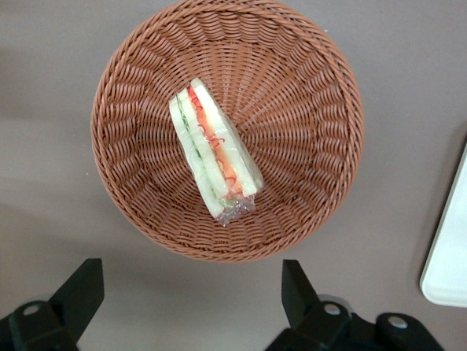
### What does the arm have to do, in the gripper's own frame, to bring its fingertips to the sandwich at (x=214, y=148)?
The TCP reaches the sandwich at (x=214, y=148) after a tool-frame translation of 1.0 cm right, 4.8 cm up and 12.9 cm forward.

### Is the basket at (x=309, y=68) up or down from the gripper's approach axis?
To aim directly at the basket at (x=309, y=68), the end effector must shift, in its own frame, up.

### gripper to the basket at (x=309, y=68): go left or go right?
Compared with the jaws, the basket at (x=309, y=68) is off to the right.

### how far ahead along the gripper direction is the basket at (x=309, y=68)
In the gripper's forward direction, the gap from the tips to the basket at (x=309, y=68) measures 18.3 cm.

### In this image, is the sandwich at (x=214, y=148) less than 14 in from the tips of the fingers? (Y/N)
Y

